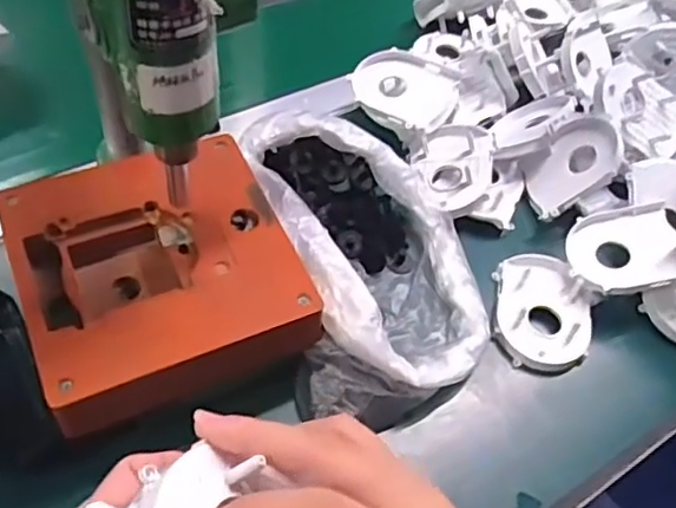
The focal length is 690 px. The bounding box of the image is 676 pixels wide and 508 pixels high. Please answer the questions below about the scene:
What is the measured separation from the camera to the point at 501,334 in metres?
0.466

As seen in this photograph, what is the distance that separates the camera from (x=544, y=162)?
544mm

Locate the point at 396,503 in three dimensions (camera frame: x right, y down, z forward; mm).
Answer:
(20, 83, 231)

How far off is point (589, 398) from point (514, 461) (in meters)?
0.072

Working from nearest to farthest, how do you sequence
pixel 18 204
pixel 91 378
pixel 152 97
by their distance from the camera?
1. pixel 152 97
2. pixel 91 378
3. pixel 18 204

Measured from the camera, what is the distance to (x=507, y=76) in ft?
1.893

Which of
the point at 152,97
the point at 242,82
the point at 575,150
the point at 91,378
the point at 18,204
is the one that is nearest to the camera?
the point at 152,97

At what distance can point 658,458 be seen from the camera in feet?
3.037

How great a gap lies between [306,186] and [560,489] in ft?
0.867

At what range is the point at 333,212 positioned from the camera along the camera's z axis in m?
0.515

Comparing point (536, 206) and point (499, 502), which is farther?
point (536, 206)

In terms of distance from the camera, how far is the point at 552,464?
1.388 ft

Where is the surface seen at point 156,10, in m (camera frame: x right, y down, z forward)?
(-0.069, -0.092, 0.261)

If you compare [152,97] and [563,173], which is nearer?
[152,97]

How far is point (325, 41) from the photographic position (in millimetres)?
1335

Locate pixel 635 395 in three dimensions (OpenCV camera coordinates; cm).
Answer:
(19.7, 9.3, 45.6)

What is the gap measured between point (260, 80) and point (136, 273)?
2.962 ft

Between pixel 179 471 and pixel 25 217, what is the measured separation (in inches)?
9.09

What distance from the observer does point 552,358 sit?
457 millimetres

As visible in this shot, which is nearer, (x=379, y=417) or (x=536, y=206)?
(x=379, y=417)

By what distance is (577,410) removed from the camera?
0.449 meters

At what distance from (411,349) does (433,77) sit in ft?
0.765

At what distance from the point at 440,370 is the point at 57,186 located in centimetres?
25.8
